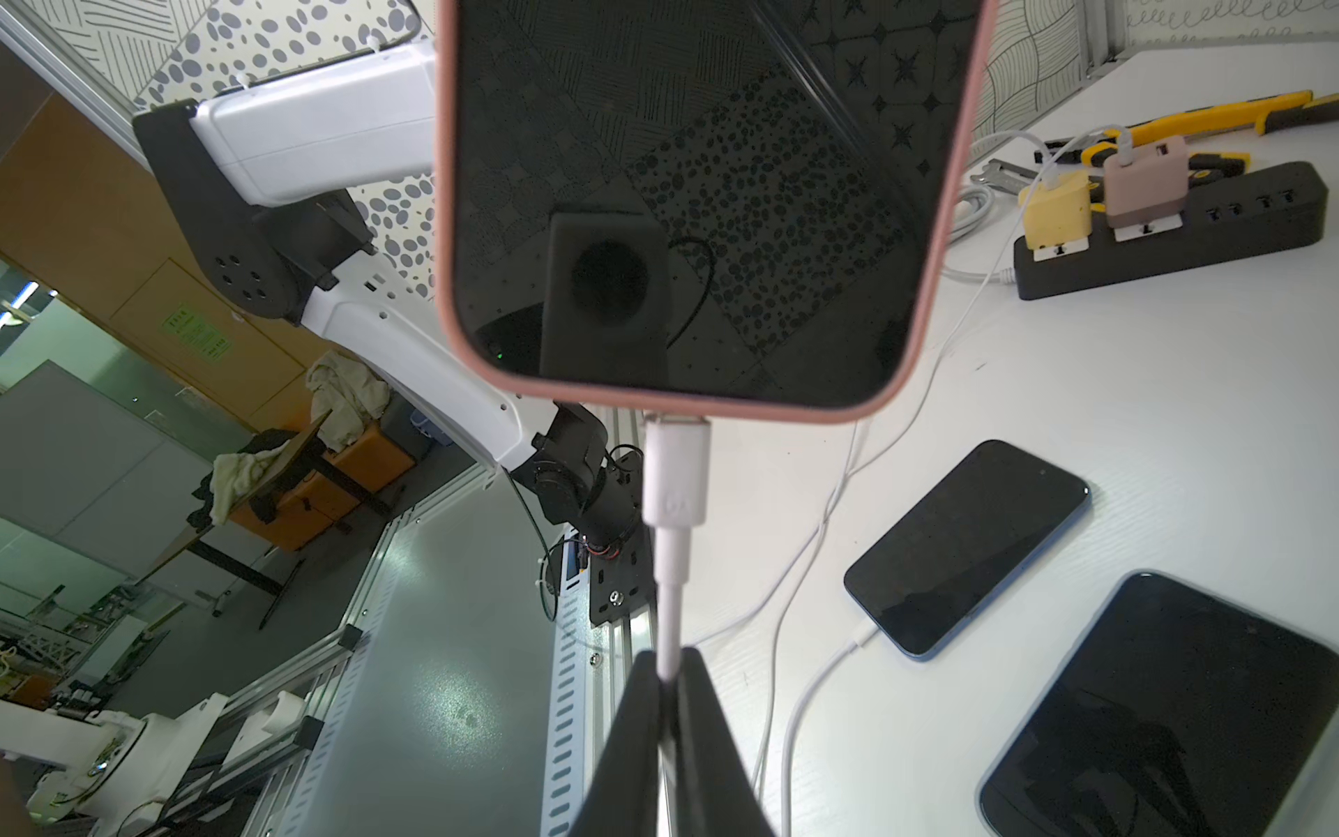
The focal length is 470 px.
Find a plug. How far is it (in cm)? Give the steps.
Pixel: (1057, 216)
Opposite edges: (1053, 187), (1064, 253)
Size in pixels = sqrt((1064 - 1053)^2 + (253 - 187)^2) = 67 px
True size: about 5.2 cm
Distance from the camera = focal length * true size / size in pixels = 470 * 5.2 / 67 = 36.5 cm
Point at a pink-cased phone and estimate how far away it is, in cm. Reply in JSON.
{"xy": [588, 393], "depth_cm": 7.7}
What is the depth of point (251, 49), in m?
0.521
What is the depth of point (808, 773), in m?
0.278
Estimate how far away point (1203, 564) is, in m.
0.240
